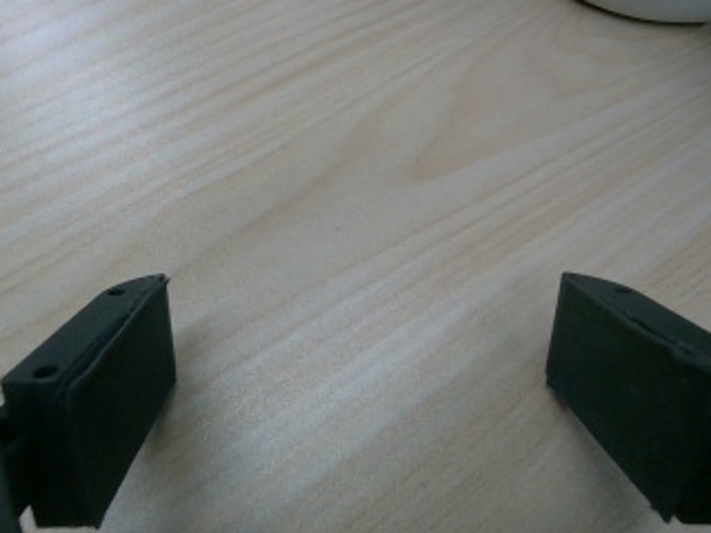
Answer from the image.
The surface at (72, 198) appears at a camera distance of 12 cm.
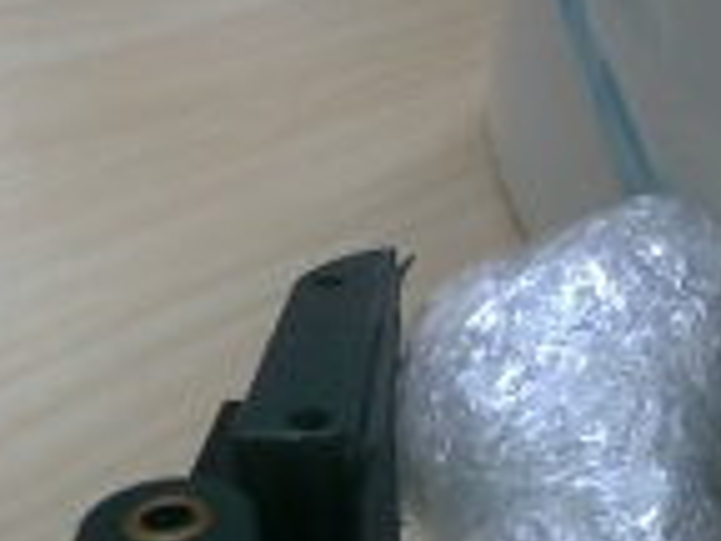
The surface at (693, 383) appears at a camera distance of 10 cm.
